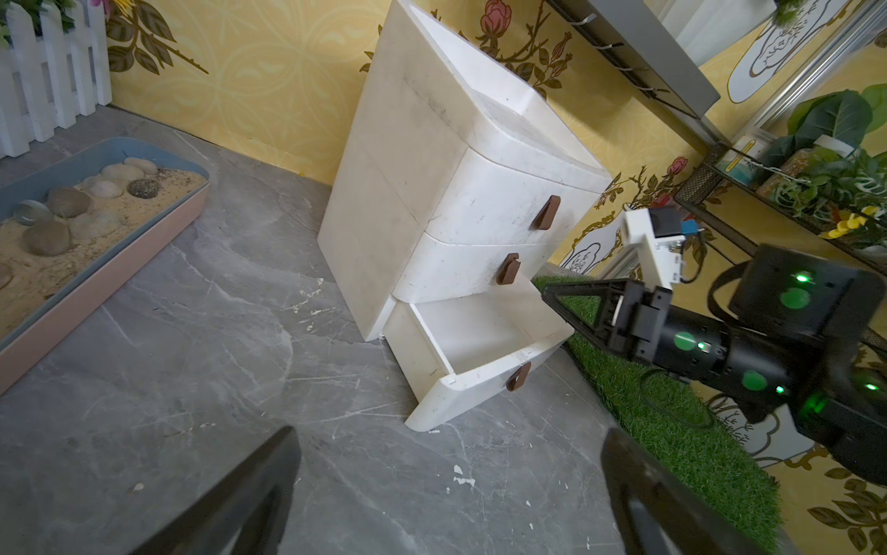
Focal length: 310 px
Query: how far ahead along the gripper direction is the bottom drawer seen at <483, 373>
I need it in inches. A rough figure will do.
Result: 6 inches
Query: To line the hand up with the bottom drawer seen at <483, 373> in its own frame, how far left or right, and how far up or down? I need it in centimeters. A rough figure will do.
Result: right by 4 centimeters / down by 13 centimeters
